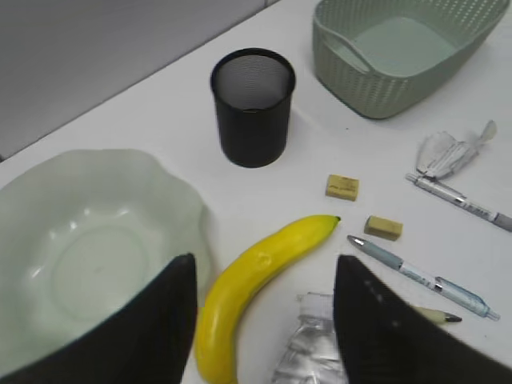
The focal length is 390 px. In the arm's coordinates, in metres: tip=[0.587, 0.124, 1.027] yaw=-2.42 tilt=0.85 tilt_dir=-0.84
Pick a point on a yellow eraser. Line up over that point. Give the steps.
Yellow eraser: pixel (385, 228)
Where the gripper would land: (264, 353)
Offset right in the picture ≈ 0.118 m
Offset up in the picture ≈ 0.110 m
Picture right, in the arm's axes = (cos(yaw), sin(yaw)) = (cos(-2.42), sin(-2.42)) = (-0.751, -0.661)
Picture up, in the arm's axes = (-sin(yaw), cos(yaw)) = (0.661, -0.751)
Move = offset right × picture right + offset up × picture up = 0.118 × (-0.751, -0.661) + 0.110 × (0.661, -0.751) = (-0.016, -0.161) m
Goal = tip + move = (0.587, 0.124) + (-0.016, -0.161) = (0.571, -0.037) m
Distance to move = √((-0.016)² + (-0.161)²) = 0.162 m
Lined up before the move (within 0.02 m)? 0.162 ≥ 0.02, so no
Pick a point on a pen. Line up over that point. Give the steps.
Pen: pixel (454, 292)
Where the gripper would land: (264, 353)
Offset right in the picture ≈ 0.176 m
Offset up in the picture ≈ 0.052 m
Picture right, in the arm's axes = (cos(yaw), sin(yaw)) = (cos(-2.42), sin(-2.42)) = (-0.751, -0.661)
Picture up, in the arm's axes = (-sin(yaw), cos(yaw)) = (0.661, -0.751)
Move = offset right × picture right + offset up × picture up = 0.176 × (-0.751, -0.661) + 0.052 × (0.661, -0.751) = (-0.098, -0.155) m
Goal = tip + move = (0.587, 0.124) + (-0.098, -0.155) = (0.489, -0.031) m
Distance to move = √((-0.098)² + (-0.155)²) = 0.183 m
Lined up before the move (within 0.02 m)? 0.183 ≥ 0.02, so no
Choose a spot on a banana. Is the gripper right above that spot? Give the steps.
Banana: pixel (270, 255)
Where the gripper would land: (264, 353)
Offset right in the picture ≈ 0.006 m
Offset up in the picture ≈ 0.078 m
Picture right, in the arm's axes = (cos(yaw), sin(yaw)) = (cos(-2.42), sin(-2.42)) = (-0.751, -0.661)
Picture up, in the arm's axes = (-sin(yaw), cos(yaw)) = (0.661, -0.751)
Move = offset right × picture right + offset up × picture up = 0.006 × (-0.751, -0.661) + 0.078 × (0.661, -0.751) = (0.047, -0.063) m
Goal = tip + move = (0.587, 0.124) + (0.047, -0.063) = (0.634, 0.061) m
Distance to move = √(0.047² + (-0.063)²) = 0.079 m
Lined up (within 0.02 m)? 0.079 ≥ 0.02, so no
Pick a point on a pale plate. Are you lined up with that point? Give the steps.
Pale plate: pixel (94, 222)
Where the gripper would land: (264, 353)
Offset right in the picture ≈ -0.174 m
Offset up in the picture ≈ 0.123 m
Picture right, in the arm's axes = (cos(yaw), sin(yaw)) = (cos(-2.42), sin(-2.42)) = (-0.751, -0.661)
Picture up, in the arm's axes = (-sin(yaw), cos(yaw)) = (0.661, -0.751)
Move = offset right × picture right + offset up × picture up = -0.174 × (-0.751, -0.661) + 0.123 × (0.661, -0.751) = (0.212, 0.023) m
Goal = tip + move = (0.587, 0.124) + (0.212, 0.023) = (0.799, 0.147) m
Distance to move = √(0.212² + 0.023²) = 0.213 m
Lined up (within 0.02 m)? 0.213 ≥ 0.02, so no
